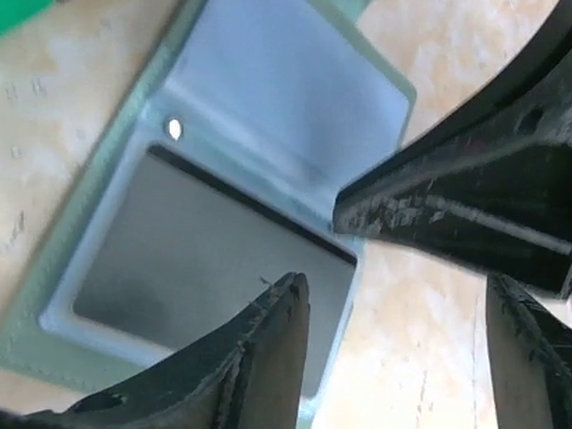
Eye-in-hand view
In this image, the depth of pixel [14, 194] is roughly 0.173 meters.
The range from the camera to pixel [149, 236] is 0.193 meters.
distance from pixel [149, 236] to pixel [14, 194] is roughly 0.038 meters
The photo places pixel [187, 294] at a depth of 0.198 meters.
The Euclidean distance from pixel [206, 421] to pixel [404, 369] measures 0.194 meters.
